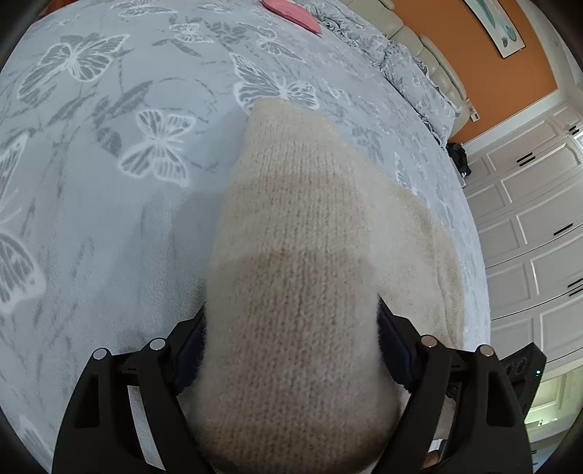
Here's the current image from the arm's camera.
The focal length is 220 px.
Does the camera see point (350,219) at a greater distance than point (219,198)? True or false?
false
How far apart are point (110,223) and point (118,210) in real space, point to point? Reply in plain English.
roughly 0.009 m
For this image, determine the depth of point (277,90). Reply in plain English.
Depth: 0.224 m.
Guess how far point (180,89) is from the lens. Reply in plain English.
0.143 m.
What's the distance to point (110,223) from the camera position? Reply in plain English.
0.090 m from the camera.
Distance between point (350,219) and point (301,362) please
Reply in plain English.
Just about 0.065 m.
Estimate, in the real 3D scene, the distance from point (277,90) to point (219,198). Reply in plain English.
0.176 m or so.
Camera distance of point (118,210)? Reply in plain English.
Somewhere near 0.094 m.
